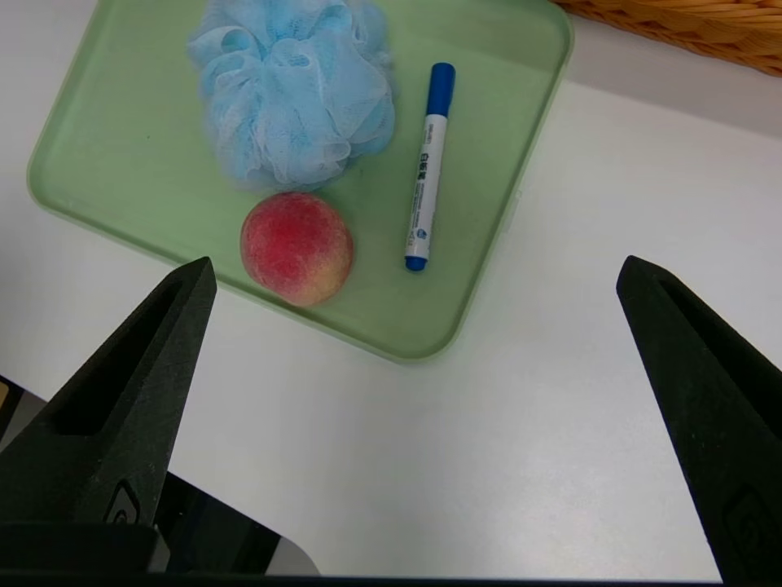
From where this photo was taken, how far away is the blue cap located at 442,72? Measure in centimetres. ~36.6 centimetres.
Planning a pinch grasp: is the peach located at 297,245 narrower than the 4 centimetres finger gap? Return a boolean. False
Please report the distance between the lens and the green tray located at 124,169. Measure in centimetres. ~43.2 centimetres.
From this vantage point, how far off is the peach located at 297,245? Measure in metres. ~0.318 metres.
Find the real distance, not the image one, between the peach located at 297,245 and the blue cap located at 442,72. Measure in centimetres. ~16.4 centimetres.
